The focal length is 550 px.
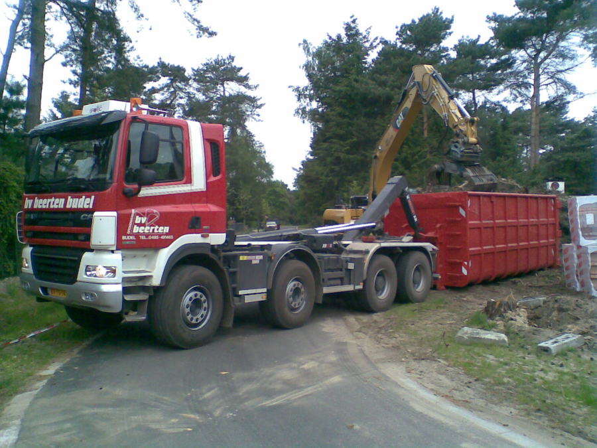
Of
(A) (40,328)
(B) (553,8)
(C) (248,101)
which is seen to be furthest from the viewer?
(C) (248,101)

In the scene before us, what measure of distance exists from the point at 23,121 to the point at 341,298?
9.06 metres

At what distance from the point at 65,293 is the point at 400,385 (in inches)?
170

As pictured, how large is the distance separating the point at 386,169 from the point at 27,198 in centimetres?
1080

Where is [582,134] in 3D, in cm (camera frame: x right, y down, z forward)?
(1721, -542, 3341)

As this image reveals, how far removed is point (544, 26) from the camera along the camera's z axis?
29047mm

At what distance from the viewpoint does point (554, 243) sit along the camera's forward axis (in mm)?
15672

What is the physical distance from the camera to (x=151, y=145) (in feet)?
22.5

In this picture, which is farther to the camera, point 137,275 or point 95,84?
point 95,84

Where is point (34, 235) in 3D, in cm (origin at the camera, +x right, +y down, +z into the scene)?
(-367, 17, 768)

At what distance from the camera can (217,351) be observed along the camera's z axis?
24.8ft

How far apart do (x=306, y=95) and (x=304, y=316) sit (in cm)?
3591

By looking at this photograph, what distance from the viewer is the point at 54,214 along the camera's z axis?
7.24 meters

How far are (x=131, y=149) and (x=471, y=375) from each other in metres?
4.98

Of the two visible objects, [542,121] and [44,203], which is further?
[542,121]

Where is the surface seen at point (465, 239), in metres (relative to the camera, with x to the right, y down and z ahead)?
(3.64, 0.33, 12.05)

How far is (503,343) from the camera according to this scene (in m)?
7.45

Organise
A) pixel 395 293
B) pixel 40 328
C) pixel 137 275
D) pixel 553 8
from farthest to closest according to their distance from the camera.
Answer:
pixel 553 8
pixel 395 293
pixel 40 328
pixel 137 275

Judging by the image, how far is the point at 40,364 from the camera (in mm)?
6949

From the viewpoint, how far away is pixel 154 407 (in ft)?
17.8

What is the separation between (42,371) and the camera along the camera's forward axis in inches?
263

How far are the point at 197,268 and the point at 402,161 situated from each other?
30186 millimetres

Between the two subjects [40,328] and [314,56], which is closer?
[40,328]
